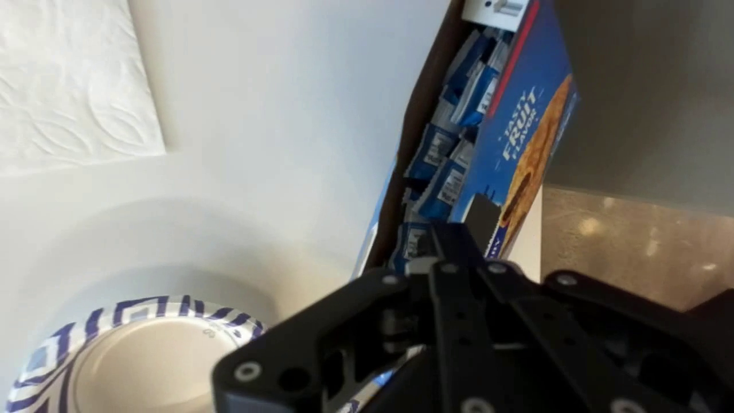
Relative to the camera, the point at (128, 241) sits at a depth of 9.7 inches.
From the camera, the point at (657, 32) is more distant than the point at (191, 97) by 6.8 inches.
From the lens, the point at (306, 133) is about 10.6 inches away.
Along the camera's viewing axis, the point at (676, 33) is 15.9 inches out.
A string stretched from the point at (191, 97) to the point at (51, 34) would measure 2.6 inches.
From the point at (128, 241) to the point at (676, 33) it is 19.6 inches.
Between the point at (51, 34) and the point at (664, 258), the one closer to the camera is the point at (51, 34).
